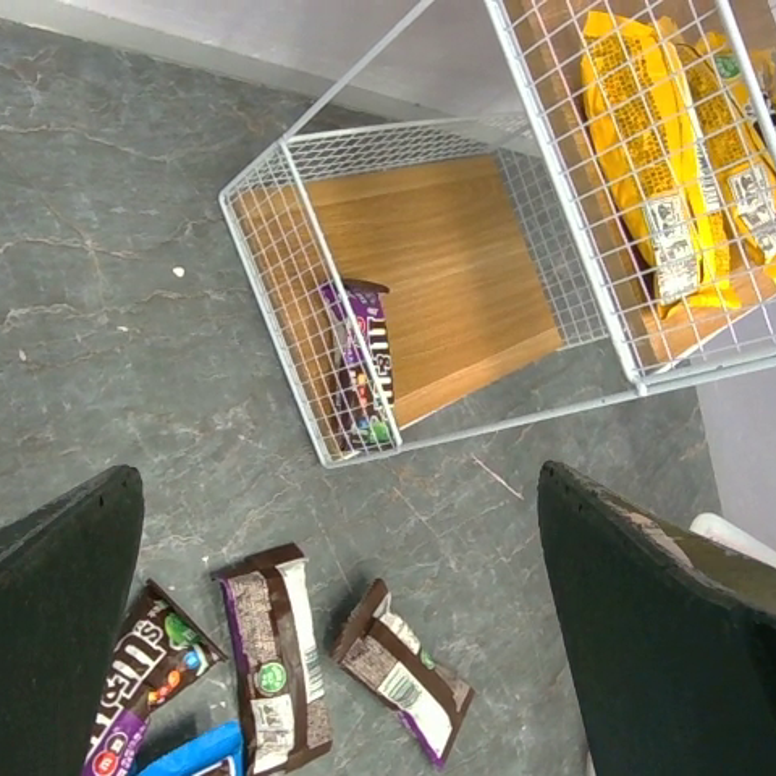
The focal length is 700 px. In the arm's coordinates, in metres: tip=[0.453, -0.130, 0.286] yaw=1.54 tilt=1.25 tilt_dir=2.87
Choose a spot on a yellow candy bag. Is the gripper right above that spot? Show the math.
Yellow candy bag: at (636, 101)
Spot straight below the gripper: (39, 550)
Offset right in the image ≈ 0.148 m
Offset up in the image ≈ 0.167 m
Image right, in the arm's axes = (cos(yaw), sin(yaw)) = (cos(1.54), sin(1.54)) = (0.031, 1.000)
Image up, in the arm's axes = (-sin(yaw), cos(yaw)) = (-1.000, 0.031)
Move = offset right · image right + offset up · image up = 0.148 · (0.031, 1.000) + 0.167 · (-1.000, 0.031) = (-0.162, 0.153) m
Target = tip + move = (0.453, -0.130) + (-0.162, 0.153) = (0.291, 0.023) m
Length of the move = √((-0.162)² + 0.153²) = 0.223 m
Lined up (within 0.02 m)? 0.223 ≥ 0.02, so no
